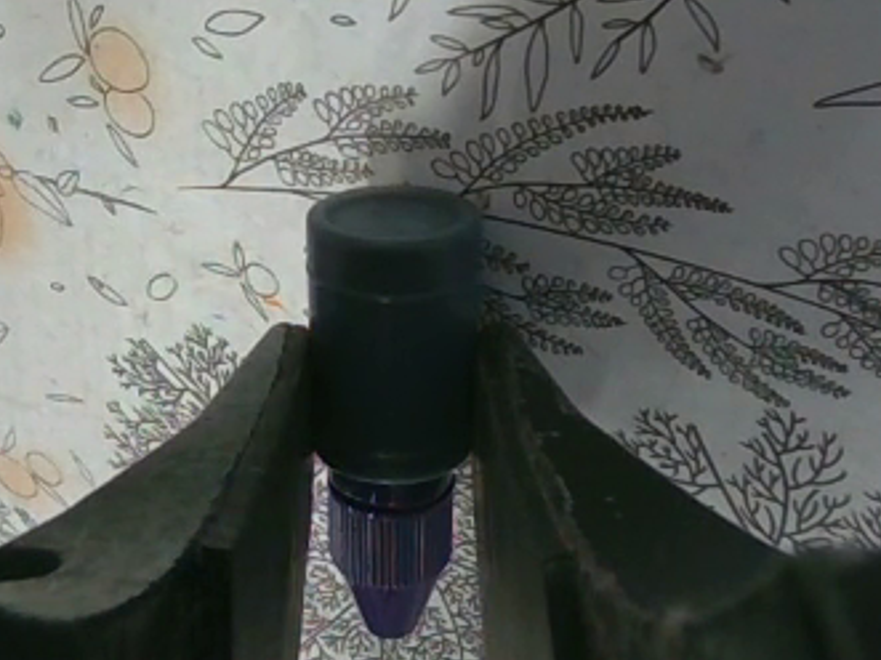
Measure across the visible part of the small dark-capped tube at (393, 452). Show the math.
Real size ~ 5.9 cm
Endpoints: (393, 187), (393, 637)
Apparent size = 637 - 187 = 450 px
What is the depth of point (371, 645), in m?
0.198
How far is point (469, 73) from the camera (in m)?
0.133
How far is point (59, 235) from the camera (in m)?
0.183
